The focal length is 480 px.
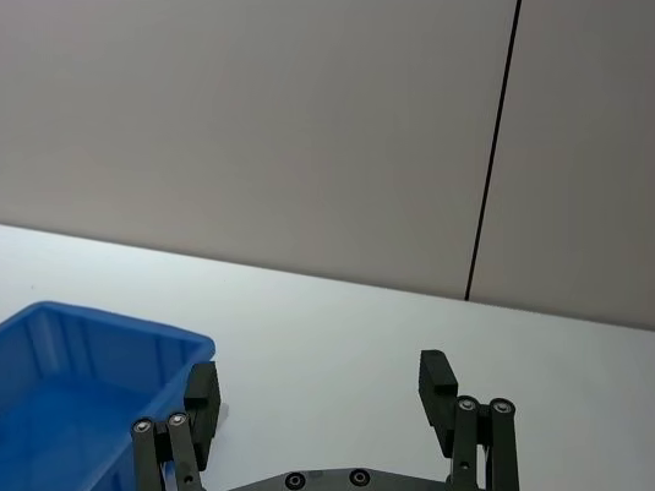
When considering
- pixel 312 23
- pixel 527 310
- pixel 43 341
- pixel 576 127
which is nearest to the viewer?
pixel 43 341

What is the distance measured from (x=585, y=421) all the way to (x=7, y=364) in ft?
1.563

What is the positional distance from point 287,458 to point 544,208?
36.0cm

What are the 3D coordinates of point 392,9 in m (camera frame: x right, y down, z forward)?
(0.064, -0.235, 0.480)

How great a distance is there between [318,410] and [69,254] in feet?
1.452

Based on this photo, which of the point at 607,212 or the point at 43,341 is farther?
the point at 607,212

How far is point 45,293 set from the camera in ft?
1.818

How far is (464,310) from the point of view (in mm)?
558

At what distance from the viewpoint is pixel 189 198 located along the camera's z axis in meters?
0.635

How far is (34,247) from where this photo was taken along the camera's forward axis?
661 mm

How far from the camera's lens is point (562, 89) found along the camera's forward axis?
1.529ft

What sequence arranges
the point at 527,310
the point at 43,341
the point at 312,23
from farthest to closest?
the point at 527,310, the point at 312,23, the point at 43,341

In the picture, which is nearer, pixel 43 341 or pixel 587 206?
pixel 43 341

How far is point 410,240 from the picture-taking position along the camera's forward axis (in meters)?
0.571

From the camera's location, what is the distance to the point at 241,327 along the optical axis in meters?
0.513

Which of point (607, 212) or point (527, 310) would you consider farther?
point (527, 310)

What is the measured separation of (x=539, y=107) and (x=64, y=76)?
1.877 ft

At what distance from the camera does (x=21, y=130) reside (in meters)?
0.662

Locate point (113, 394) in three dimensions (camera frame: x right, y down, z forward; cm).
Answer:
(-18.5, 12.9, 40.6)

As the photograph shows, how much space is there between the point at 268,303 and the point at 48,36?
443 mm

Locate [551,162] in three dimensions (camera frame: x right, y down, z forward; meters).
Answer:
(0.225, -0.084, 0.494)

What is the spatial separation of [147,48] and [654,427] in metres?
0.641

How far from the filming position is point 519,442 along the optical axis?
382 mm
